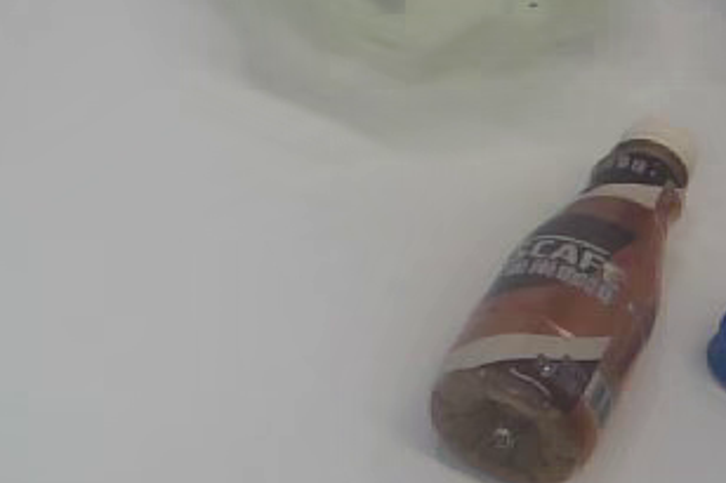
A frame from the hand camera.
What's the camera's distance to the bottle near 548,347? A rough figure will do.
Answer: 0.37 meters, roughly.
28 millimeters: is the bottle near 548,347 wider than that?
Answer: Yes
